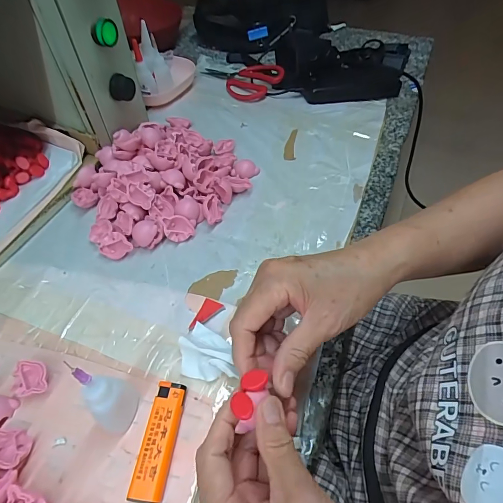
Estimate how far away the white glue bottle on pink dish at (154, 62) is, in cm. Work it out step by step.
Edges: (141, 19), (162, 92)
True size ≈ 11.6 cm
Apparent size = √((162 − 141)² + (92 − 19)²) = 76 px
Focal length ≈ 350 px
Depth = focal length × true size ÷ apparent size = 350 × 11.6 ÷ 76 = 53.4 cm
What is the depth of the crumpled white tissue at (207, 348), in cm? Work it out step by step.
Edges: (179, 348), (231, 348)
True size ≈ 4.5 cm
Apparent size = 231 − 179 = 52 px
Depth = focal length × true size ÷ apparent size = 350 × 4.5 ÷ 52 = 30.3 cm
